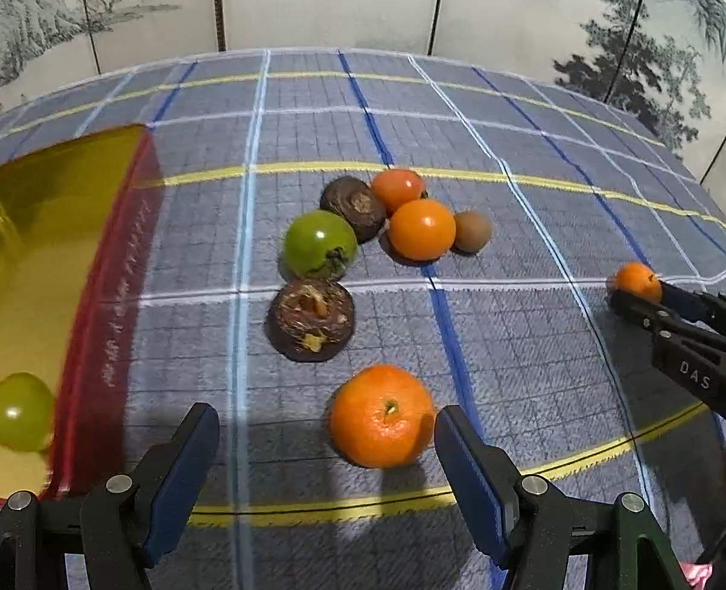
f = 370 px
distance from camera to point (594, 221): 27 centimeters
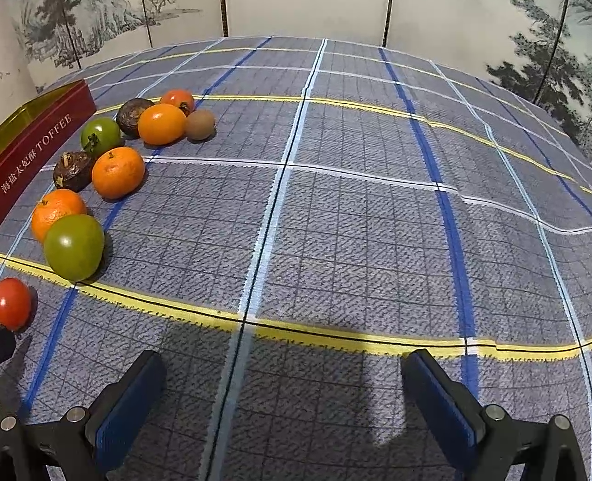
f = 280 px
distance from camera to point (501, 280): 13 centimeters
